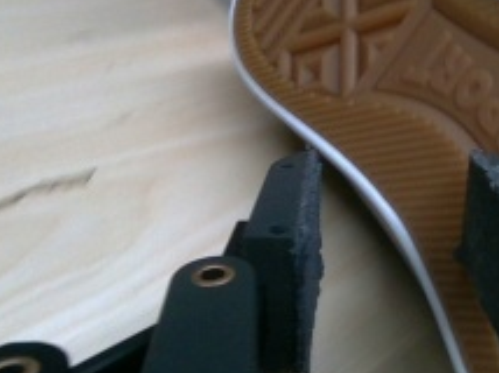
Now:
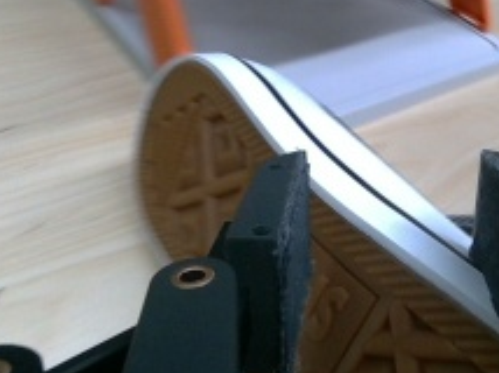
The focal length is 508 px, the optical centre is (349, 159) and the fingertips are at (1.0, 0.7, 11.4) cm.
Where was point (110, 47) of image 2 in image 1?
out of view
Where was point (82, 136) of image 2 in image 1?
[158, 41]
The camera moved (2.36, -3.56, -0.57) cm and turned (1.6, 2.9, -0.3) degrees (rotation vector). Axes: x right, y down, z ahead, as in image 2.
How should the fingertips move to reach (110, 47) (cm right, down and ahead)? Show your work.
In image 1: out of view, so can't triangulate
Estimated depth: about 27.4 cm
Right of the camera = (x - centre x) * depth / focal length = (110 - 349) * 27.4 / 508 = -12.9 cm
Down from the camera = (y - centre y) * depth / focal length = (47 - 159) * 27.4 / 508 = -6.0 cm
From the fingertips = (right, down, depth) - fingertips = (-12.9, -6.0, 27.4) - (1.0, 0.7, 11.4) = (-13.9, -6.7, 16.0) cm
If I closed now, would that point be between the fingertips? no
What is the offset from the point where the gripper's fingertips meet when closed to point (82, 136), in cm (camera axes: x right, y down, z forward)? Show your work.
In image 1: (158, 41)
Lens distortion: small
Without the rotation = (158, 41) rotated by (-1.6, -2.9, 0.3) degrees = (130, 53)
Shift in y = 53 - 136 = -83 px
Pixels from centre = 53 - 159 = -106 px
Depth = (focal length * move down - pixels from centre * move ahead) / shift = (508 * (-3.56) - (-106) * (-0.57)) / (-83) = (-1808.48 - 60.42) / (-83) = -1868.9 / (-83) = 22.5 cm
Right of the camera = (x - centre x) * depth / focal length = (82 - 349) * 22.5 / 508 = -11.8 cm
Down from the camera = (y - centre y) * depth / focal length = (136 - 159) * 22.5 / 508 = -1.0 cm
From the fingertips = (right, down, depth) - fingertips = (-11.8, -1.0, 22.5) - (1.0, 0.7, 11.4) = (-12.8, -1.7, 11.1) cm
If I closed now, would that point be between the fingertips? no
